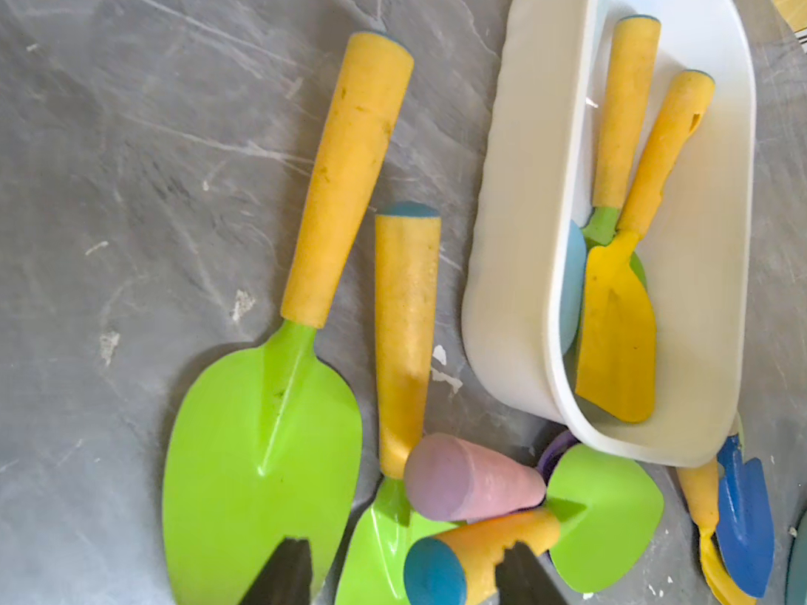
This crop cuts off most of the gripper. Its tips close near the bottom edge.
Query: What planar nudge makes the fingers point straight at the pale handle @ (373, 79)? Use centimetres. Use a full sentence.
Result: The sideways and vertical offset from the gripper's axis to the pale handle @ (373, 79) is 0.6 centimeters to the left and 7.2 centimeters up.
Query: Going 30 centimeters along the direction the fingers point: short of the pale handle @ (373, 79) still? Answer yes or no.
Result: no
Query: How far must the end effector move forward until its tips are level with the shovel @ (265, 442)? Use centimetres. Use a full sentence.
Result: The gripper's remaining advance to be level with the shovel @ (265, 442) is 7.7 centimeters.
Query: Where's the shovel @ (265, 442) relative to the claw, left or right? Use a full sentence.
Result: The lateral correction needed for the shovel @ (265, 442) is to the left.
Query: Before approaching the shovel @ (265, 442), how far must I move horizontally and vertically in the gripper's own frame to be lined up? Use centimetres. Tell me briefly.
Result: Shift 4.6 centimeters to the left and 4.1 centimeters down.
